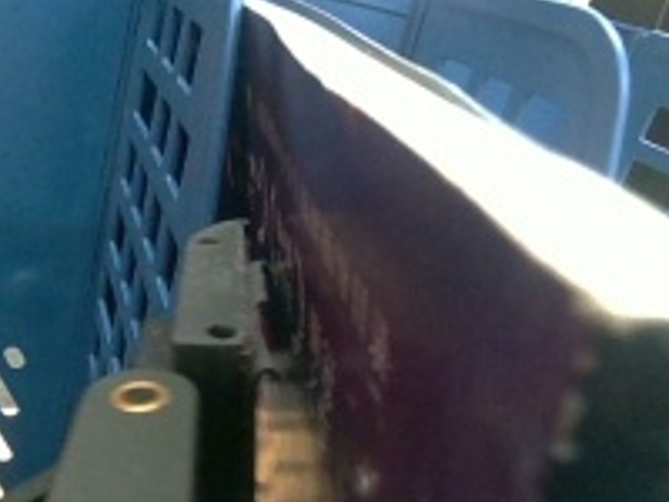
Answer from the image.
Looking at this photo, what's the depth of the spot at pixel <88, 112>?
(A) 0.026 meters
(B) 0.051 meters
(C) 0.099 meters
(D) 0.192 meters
D
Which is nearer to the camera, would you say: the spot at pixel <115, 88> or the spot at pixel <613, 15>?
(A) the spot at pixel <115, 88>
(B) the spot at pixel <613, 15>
A
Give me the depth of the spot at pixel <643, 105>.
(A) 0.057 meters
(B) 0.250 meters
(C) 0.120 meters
B
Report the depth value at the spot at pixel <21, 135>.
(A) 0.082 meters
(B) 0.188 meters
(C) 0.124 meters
B
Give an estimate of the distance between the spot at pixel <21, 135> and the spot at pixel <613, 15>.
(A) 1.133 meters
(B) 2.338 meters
B
